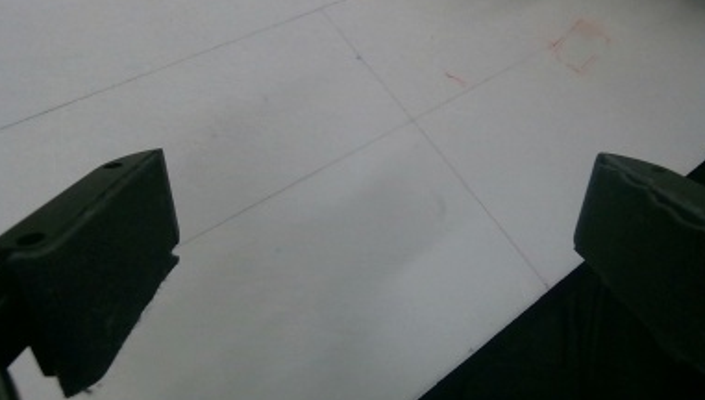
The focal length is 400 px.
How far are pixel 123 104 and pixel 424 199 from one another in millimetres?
156

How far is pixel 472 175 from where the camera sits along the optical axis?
0.684 feet

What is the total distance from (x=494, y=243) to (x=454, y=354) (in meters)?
0.057

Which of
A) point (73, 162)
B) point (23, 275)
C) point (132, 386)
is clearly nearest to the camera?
point (23, 275)

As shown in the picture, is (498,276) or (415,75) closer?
(498,276)

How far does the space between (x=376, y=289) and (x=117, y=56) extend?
179 mm

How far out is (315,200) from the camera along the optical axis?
191mm

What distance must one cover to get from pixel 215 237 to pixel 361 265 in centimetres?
6.6

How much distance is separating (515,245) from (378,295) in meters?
0.073

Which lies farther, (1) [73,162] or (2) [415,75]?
(2) [415,75]

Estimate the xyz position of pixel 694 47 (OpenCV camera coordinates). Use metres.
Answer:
(0.234, -0.104, 0.273)

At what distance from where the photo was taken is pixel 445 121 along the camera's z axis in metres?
0.220

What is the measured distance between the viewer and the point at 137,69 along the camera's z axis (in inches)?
8.17

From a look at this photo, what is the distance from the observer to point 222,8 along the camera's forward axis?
23.2 centimetres

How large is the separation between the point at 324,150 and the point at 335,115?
23mm

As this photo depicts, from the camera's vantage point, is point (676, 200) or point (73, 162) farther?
point (73, 162)

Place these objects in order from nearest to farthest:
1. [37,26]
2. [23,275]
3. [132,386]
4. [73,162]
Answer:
[23,275] → [132,386] → [73,162] → [37,26]

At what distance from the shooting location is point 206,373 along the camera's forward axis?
156 mm

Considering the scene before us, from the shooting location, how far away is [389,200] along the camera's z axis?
0.196 metres

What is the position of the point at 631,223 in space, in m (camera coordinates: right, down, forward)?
(0.052, 0.004, 0.074)

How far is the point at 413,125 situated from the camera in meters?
0.216

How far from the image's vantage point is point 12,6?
0.213 metres

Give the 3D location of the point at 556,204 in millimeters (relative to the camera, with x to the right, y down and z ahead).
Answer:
(106, 2, 208)
